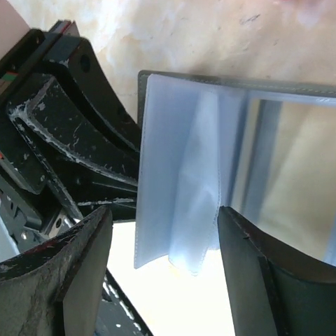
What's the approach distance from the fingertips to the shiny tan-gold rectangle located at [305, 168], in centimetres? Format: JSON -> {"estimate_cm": 1.9}
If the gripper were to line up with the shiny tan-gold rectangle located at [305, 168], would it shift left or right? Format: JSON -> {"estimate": "right"}
